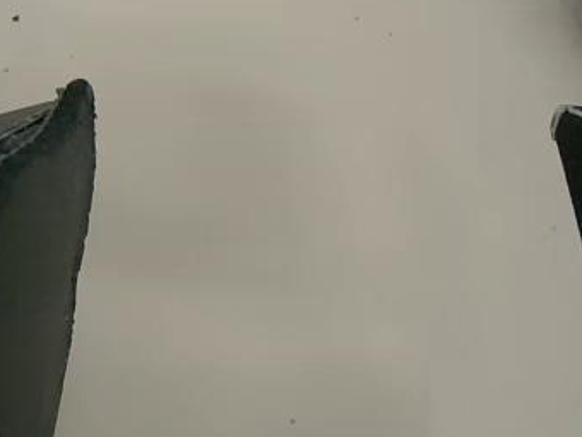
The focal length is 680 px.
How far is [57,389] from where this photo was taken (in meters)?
0.078

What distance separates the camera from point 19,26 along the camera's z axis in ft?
0.498

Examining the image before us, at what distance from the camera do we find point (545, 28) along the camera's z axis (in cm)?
19.1

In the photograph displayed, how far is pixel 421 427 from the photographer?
0.396 ft

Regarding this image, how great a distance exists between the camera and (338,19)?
0.582ft

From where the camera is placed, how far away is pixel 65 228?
8.2 cm

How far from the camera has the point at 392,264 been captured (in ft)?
0.460

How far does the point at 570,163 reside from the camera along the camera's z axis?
0.312 feet
